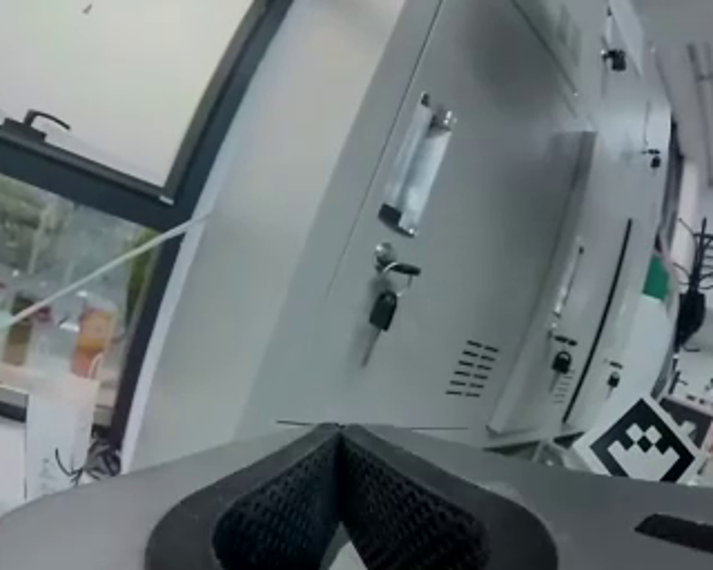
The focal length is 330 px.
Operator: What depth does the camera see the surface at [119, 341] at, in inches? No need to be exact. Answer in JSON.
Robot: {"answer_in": 31}
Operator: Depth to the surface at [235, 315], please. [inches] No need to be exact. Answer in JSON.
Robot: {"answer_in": 11}
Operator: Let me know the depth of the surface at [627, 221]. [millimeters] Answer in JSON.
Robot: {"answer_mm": 556}
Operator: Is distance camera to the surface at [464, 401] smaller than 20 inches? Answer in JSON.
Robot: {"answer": true}
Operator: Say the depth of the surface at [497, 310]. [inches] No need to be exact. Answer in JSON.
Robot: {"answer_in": 14}
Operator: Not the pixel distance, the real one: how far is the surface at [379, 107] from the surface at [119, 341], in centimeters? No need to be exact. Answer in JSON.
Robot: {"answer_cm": 91}
